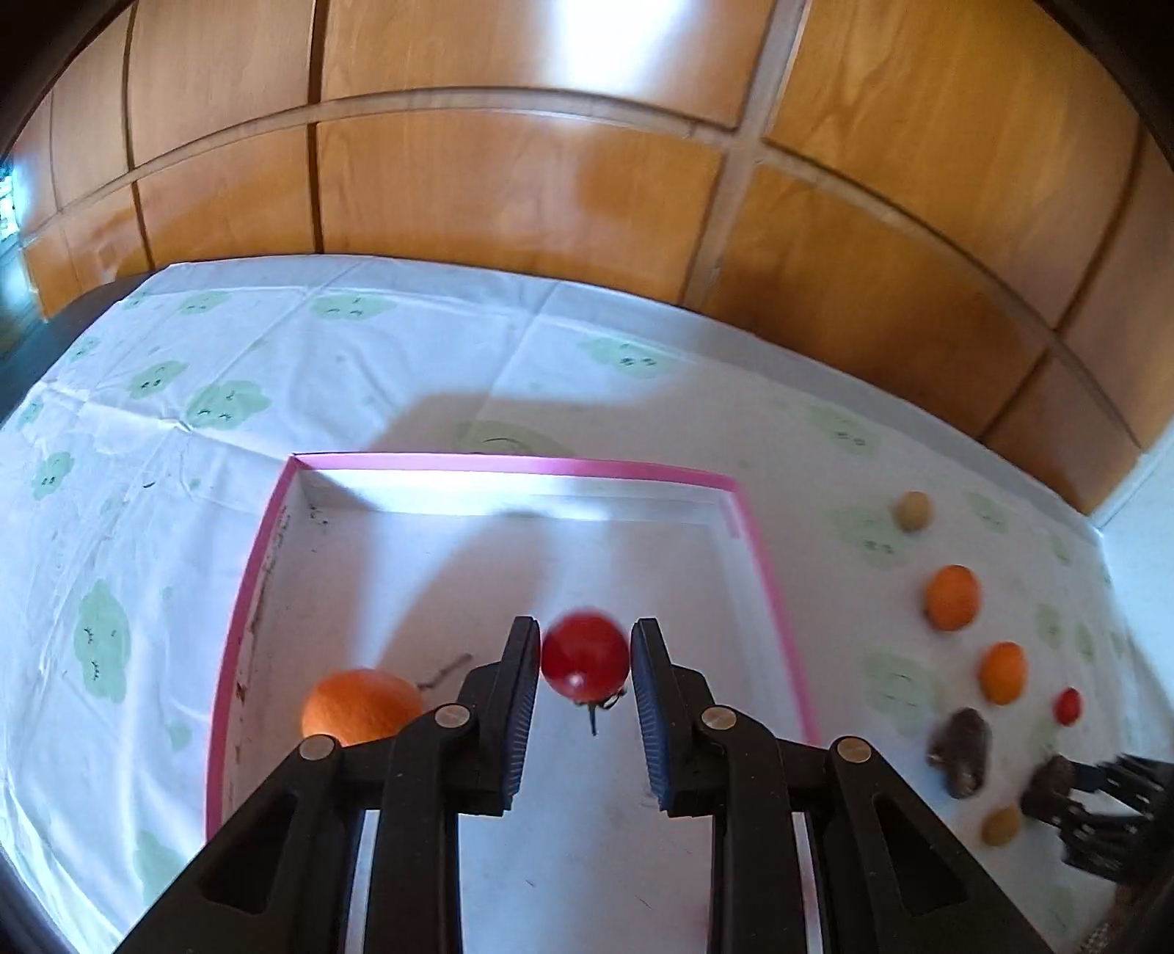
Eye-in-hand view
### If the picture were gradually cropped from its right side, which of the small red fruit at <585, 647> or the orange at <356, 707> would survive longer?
The orange.

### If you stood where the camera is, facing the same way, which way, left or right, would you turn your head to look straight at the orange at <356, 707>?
Left.

